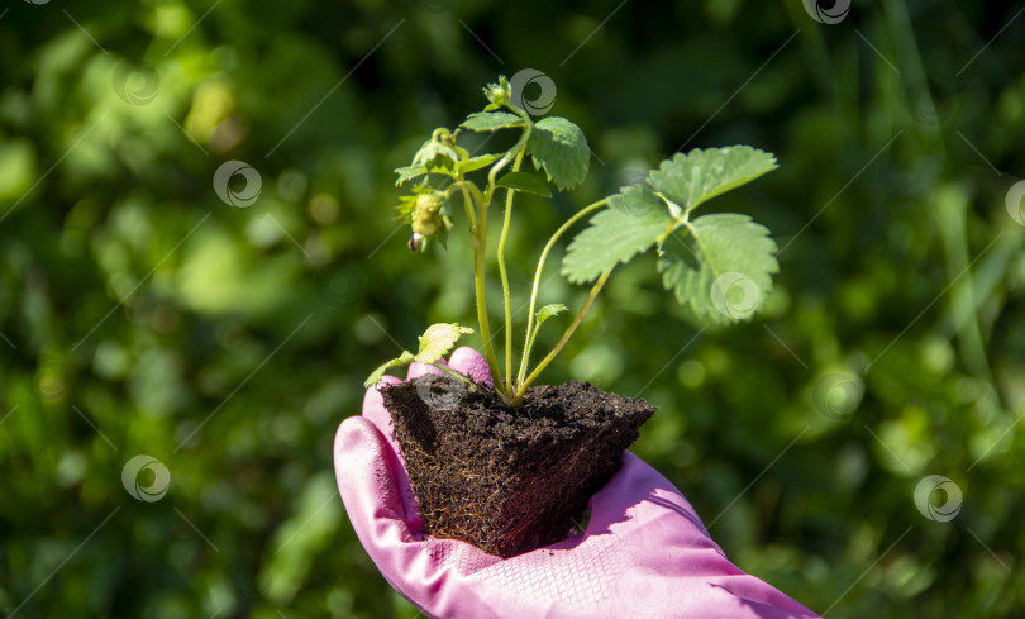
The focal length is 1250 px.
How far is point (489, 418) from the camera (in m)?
0.393
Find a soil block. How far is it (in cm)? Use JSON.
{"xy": [508, 456], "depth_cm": 38.2}
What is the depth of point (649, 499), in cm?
41.9
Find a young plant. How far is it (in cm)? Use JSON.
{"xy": [606, 236], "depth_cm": 36.9}
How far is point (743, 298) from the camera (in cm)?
35.3
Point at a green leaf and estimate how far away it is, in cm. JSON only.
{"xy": [709, 172], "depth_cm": 37.9}
